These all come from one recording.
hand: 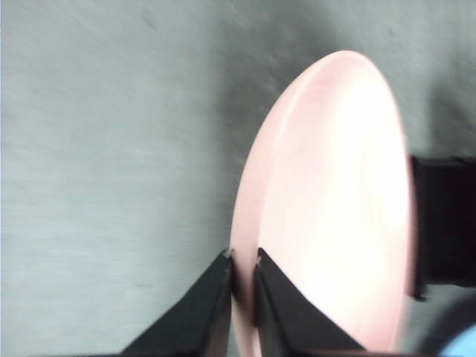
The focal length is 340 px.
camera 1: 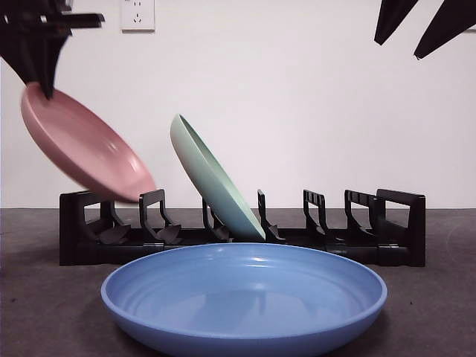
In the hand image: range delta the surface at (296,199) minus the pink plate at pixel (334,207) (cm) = -3.3
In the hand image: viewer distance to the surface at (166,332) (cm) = 7.3
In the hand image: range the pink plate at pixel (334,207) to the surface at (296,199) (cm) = 4.5
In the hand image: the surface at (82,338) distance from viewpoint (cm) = 31.4
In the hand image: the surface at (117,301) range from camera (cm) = 31.6
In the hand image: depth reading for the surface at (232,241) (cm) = 12.5
